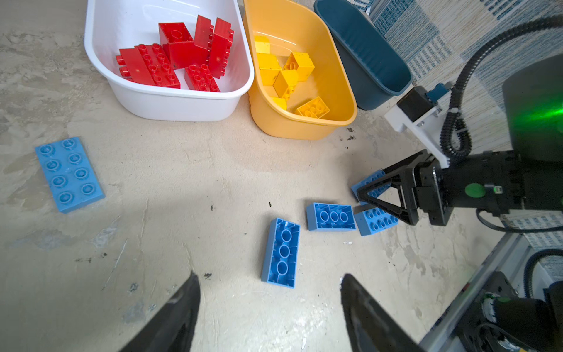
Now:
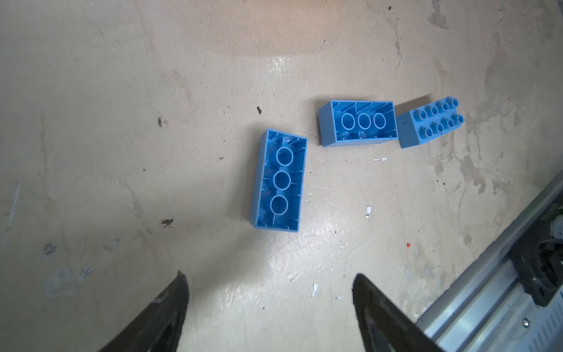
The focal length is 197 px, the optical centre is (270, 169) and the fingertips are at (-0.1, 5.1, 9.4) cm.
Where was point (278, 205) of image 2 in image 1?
[281, 268]
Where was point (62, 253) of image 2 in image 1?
[140, 291]
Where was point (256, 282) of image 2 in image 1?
[262, 330]
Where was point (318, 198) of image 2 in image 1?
[306, 268]
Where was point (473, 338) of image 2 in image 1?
out of view
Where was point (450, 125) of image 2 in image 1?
[389, 223]
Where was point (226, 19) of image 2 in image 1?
[254, 151]
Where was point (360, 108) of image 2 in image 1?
[331, 208]
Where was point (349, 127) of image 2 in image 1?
[325, 219]
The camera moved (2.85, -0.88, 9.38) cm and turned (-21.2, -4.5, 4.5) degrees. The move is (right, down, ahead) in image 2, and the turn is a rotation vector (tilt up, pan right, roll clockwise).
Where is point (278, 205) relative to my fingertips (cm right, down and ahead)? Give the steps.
Match in image 1: (281, 268)
Lens distortion: small
Corrected for the turn = (281, 268) rotated by (21.2, 4.5, -4.5) degrees = (299, 187)
Parallax in x = 299 − 278 = 21 px
Pixels from centre = 299 − 270 = 29 px
Depth = (focal length × move right − pixels from centre × move ahead) / parallax = (197 × 2.85 − 29 × 9.38) / 21 = (561.45 − 272.02) / 21 = 289.43 / 21 = 13.8 cm
Right of the camera ≈ 0.6 cm
Down from the camera ≈ 2.3 cm
From the fingertips = (right, down, depth) − fingertips = (0.6, 2.3, 13.8) − (-0.1, 5.1, 9.4) = (0.7, -2.8, 4.4) cm
Between the fingers? no
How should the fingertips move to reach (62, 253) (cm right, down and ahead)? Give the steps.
Match in image 1: (140, 291)
Lens distortion: small
Corrected for the turn = (140, 291) rotated by (21.2, 4.5, -4.5) degrees = (183, 210)
Parallax in x = 183 − 62 = 121 px
Pixels from centre = 183 − 270 = -87 px
Depth = (focal length × move right − pixels from centre × move ahead) / parallax = (197 × 2.85 − (-87) × 9.38) / 121 = (561.45 − (-816.06)) / 121 = 1377.51 / 121 = 11.4 cm
Right of the camera ≈ -12.1 cm
Down from the camera ≈ 4.6 cm
From the fingertips = (right, down, depth) − fingertips = (-12.1, 4.6, 11.4) − (-0.1, 5.1, 9.4) = (-12.0, -0.5, 2.0) cm
Between the fingers? no
